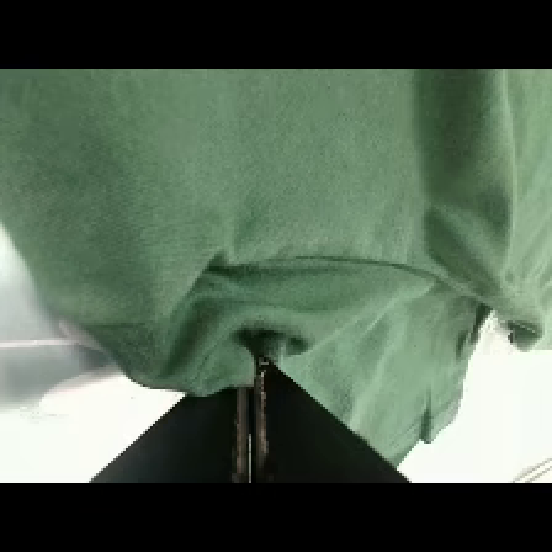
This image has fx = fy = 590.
The photo places point <55, 427> at a depth of fifteen centimetres.
The estimated depth of point <94, 439> from the camera is sixteen centimetres.
The depth of point <107, 442> is sixteen centimetres.
Point <30, 432> sits fifteen centimetres from the camera.
